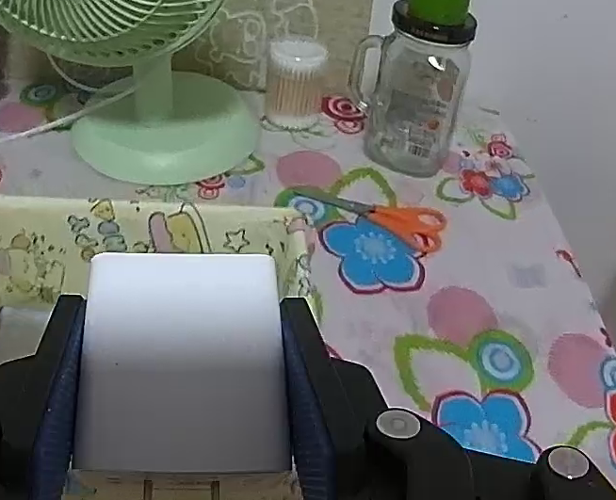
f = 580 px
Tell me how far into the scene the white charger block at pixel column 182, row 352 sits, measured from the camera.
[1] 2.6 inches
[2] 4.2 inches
[2]
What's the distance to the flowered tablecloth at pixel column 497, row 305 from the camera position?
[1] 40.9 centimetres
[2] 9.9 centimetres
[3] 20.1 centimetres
[1]
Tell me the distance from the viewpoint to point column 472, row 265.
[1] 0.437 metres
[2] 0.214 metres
[1]
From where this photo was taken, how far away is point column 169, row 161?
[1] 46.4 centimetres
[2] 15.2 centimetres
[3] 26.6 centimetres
[1]
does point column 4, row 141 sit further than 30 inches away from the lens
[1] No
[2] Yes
[1]
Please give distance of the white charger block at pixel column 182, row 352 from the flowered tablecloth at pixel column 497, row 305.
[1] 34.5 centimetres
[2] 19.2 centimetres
[1]
